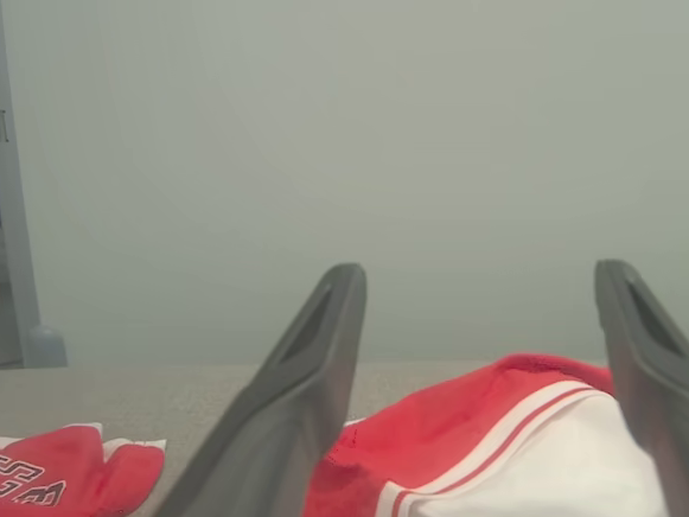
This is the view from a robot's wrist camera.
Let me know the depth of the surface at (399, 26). It's about 65.4 cm away.
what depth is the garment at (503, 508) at The camera is 21.6 cm from the garment at (503, 508).
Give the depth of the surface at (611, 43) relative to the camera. Approximately 63.7 cm.
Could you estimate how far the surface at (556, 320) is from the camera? It's 77.0 cm away.
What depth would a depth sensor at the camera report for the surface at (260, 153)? Roughly 71.7 cm.
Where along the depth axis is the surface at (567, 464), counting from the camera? About 23.0 cm from the camera.
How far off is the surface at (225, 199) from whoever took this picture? Close to 73.9 cm.
